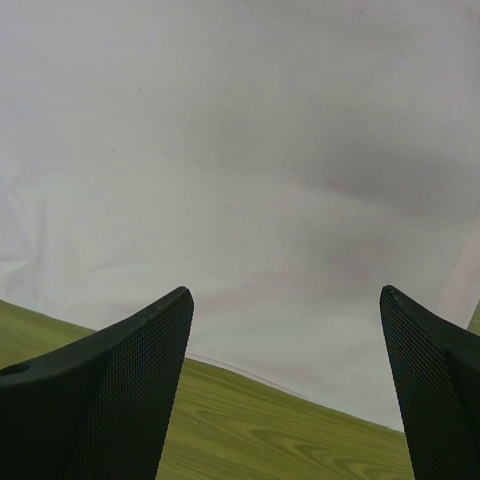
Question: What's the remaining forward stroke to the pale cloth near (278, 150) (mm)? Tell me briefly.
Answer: To be level with the pale cloth near (278, 150), the gripper must still advance 84mm.

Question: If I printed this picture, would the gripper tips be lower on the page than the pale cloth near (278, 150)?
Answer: Yes.

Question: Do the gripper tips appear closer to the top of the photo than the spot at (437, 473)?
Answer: Yes.

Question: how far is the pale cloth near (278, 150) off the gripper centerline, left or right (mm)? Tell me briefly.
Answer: Measured left/right from the fingertips, the pale cloth near (278, 150) sits 4mm to the left.

